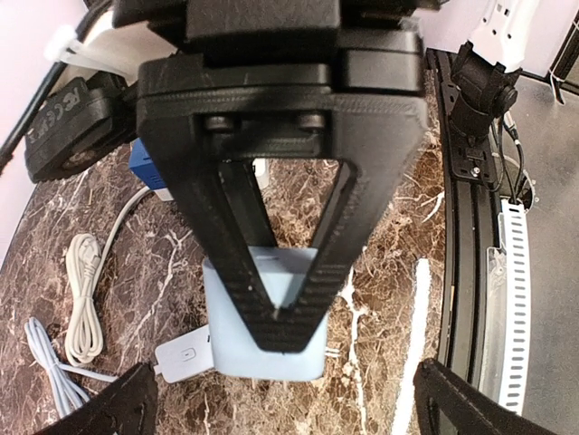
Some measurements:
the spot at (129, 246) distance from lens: 39.4 centimeters
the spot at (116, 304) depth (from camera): 35.9 centimeters
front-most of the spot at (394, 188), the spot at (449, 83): the spot at (394, 188)
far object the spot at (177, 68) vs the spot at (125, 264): the spot at (125, 264)
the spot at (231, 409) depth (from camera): 29.2 centimeters
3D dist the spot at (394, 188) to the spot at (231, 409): 32.2 centimeters
